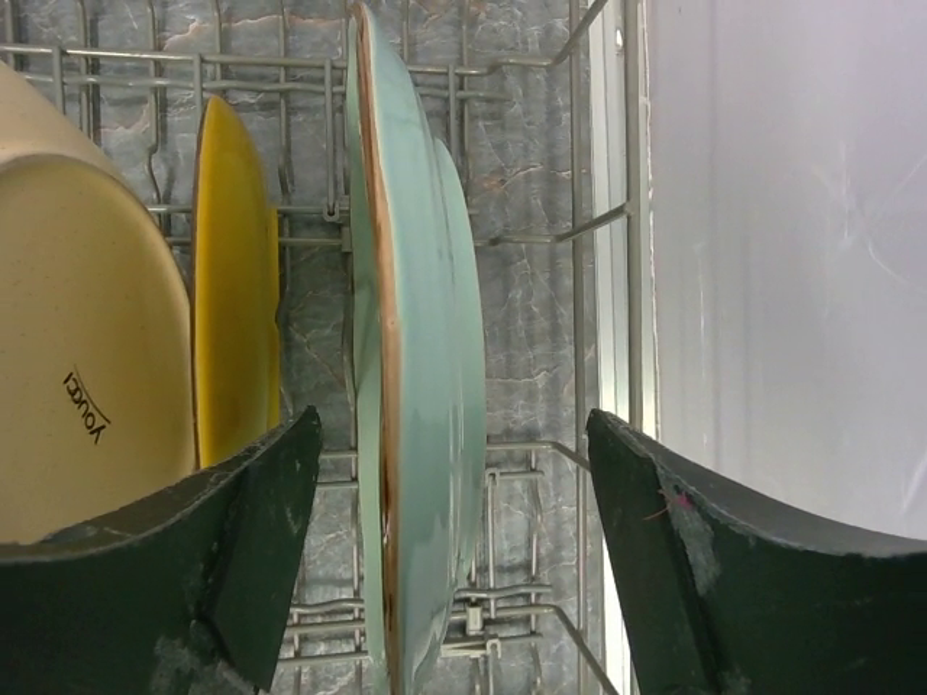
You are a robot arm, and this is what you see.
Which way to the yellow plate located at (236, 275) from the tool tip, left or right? left
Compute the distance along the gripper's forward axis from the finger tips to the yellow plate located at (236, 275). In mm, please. 24 millimeters
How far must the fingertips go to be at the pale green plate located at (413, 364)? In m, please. 0.063 meters
